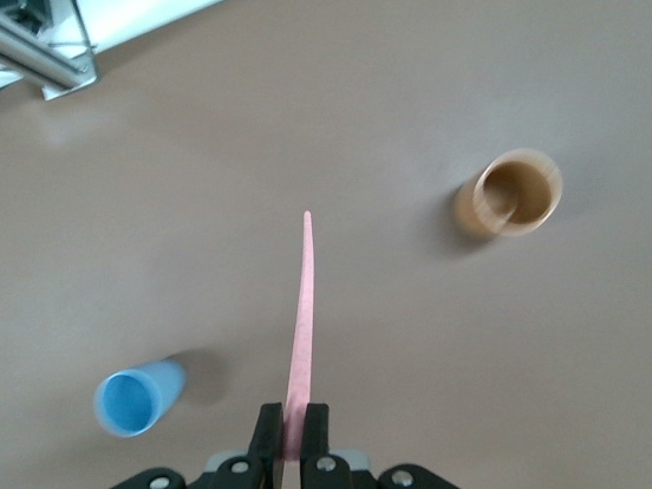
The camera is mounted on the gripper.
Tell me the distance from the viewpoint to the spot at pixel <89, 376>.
Its depth is about 65.0 centimetres.
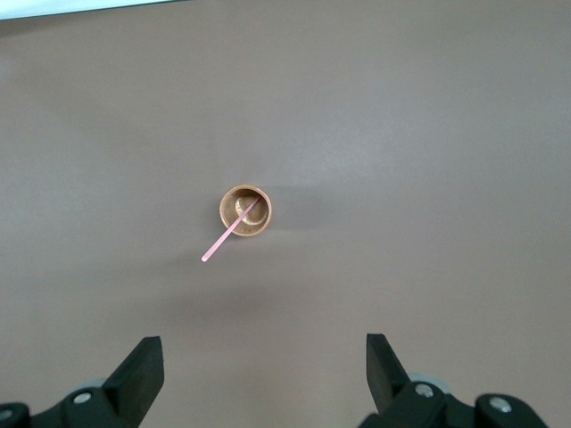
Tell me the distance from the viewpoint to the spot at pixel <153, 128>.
Its depth is about 65.0 centimetres.
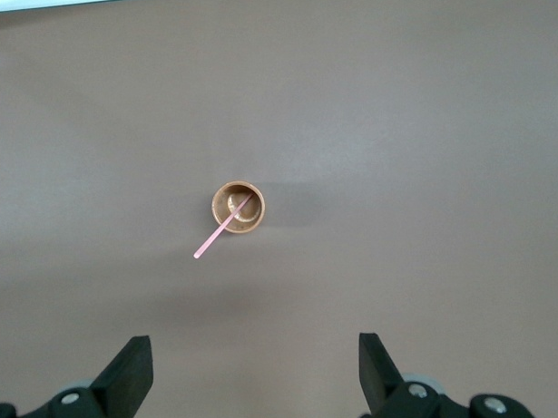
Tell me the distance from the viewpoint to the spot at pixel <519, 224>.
Its depth is about 65.5 centimetres.
